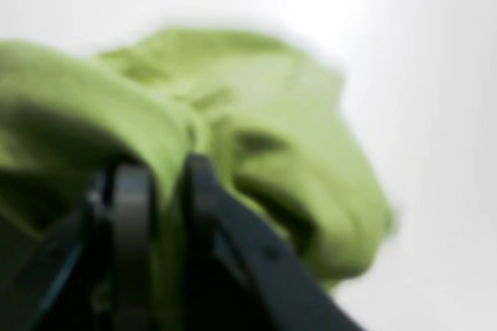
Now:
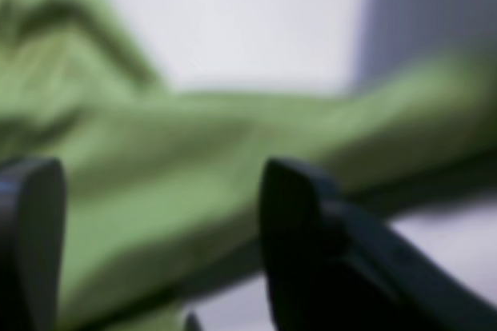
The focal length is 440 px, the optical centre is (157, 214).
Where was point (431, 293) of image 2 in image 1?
on the gripper
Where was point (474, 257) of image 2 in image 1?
out of view
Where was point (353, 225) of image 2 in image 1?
on the gripper
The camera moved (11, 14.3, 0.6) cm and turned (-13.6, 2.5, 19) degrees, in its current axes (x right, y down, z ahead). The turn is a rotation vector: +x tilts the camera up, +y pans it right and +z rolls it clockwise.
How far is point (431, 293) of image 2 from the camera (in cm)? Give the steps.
Match in image 1: it moves with the camera, so can't triangulate
Depth by eye ~ 6.2 cm
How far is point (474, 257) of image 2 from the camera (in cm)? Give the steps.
Match in image 1: out of view, so can't triangulate
Depth by eye ~ 15.2 cm
